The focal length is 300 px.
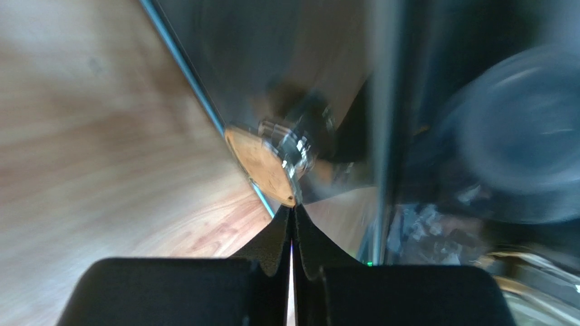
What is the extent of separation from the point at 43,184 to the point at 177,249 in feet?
0.236

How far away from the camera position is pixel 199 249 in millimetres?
161

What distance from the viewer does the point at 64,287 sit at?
106 mm

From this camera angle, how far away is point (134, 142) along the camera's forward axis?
4.18 inches

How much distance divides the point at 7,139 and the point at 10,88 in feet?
0.044

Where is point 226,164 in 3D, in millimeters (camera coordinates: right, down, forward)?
(-35, -1, 152)

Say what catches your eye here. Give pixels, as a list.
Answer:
- clear drawer wall (272, 163)
- dark round compact (524, 136)

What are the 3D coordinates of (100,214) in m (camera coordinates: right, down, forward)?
(-0.071, 0.018, 0.106)

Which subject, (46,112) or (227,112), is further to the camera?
(227,112)

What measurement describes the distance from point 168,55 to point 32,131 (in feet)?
0.153

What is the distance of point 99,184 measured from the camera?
3.99 inches

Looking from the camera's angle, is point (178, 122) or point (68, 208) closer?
point (68, 208)

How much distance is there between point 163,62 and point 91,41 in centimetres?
2.3

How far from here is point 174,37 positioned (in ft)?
0.335

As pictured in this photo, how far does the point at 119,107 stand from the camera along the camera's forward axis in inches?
3.81

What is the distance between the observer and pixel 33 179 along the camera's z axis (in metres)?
0.085

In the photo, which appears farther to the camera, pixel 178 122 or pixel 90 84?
pixel 178 122

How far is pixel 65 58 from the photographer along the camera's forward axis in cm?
8.0
